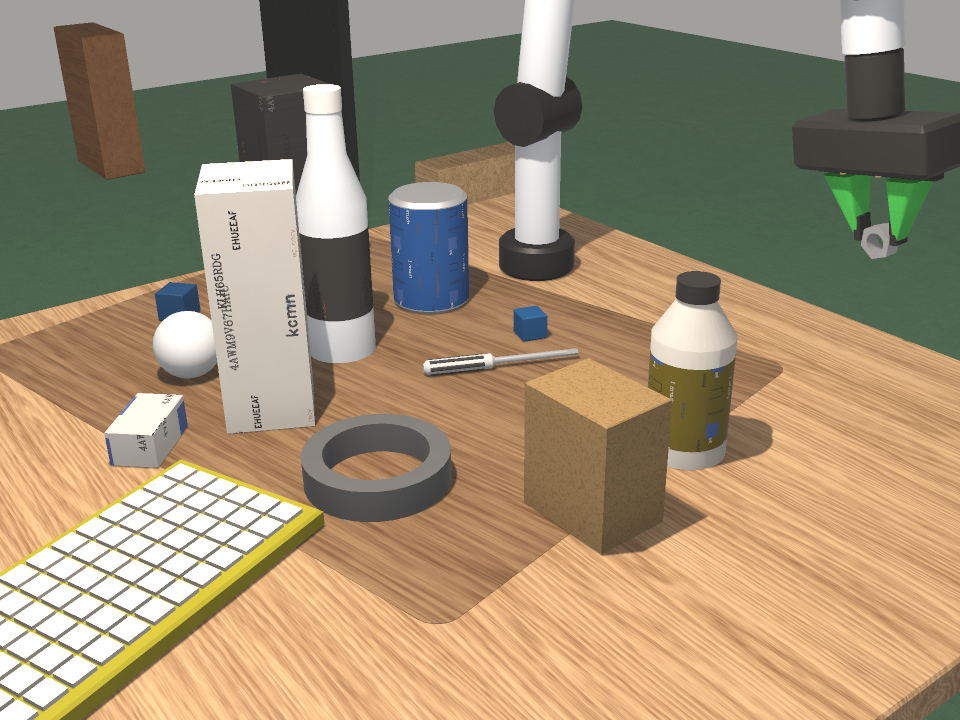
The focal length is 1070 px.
Let me check the distance from the point at (370, 599) to the nut near (873, 244).
1. 0.754 metres
2. 0.521 metres
-> 2
Please compare the point at (525, 182) and the box near (146, 430) and say which is nearer to the camera.
1. the box near (146, 430)
2. the point at (525, 182)
-> 1
Is distance camera to the point at (370, 599) smaller than 0.96 metres?
1. No
2. Yes
-> 2
which one closer to camera, the bottle near (334, 237) or the point at (893, 664)?
1. the point at (893, 664)
2. the bottle near (334, 237)
-> 1
i need the depth for the nut near (873, 244)
1. 3.197 metres
2. 0.891 metres
3. 1.687 metres
-> 2
